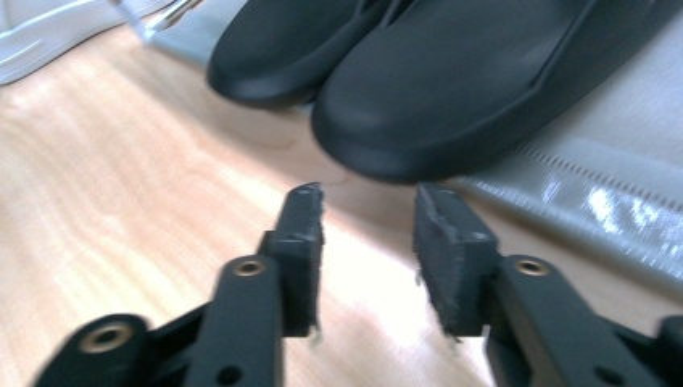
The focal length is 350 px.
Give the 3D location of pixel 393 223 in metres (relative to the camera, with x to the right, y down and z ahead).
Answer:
(0.023, 0.013, 0.152)

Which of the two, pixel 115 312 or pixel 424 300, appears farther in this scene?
pixel 115 312

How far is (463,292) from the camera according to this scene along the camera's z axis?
2.94 inches

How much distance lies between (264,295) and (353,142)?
0.09 m

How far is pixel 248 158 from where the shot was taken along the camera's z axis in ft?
0.64

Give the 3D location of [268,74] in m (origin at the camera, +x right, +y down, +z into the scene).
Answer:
(-0.036, -0.058, 0.172)

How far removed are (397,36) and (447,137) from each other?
0.06 meters

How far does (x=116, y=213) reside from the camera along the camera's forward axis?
202 mm

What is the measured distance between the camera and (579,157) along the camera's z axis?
0.455 ft

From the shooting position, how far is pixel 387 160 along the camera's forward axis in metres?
0.13

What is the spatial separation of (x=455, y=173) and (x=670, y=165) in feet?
0.26

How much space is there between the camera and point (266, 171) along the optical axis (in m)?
0.19

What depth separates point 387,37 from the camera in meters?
0.16

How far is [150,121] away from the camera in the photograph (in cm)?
24.0

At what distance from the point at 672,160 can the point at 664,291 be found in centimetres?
5.0

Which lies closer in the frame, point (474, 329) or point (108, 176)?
point (474, 329)

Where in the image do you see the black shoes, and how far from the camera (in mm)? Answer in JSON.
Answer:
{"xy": [451, 89], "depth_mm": 135}
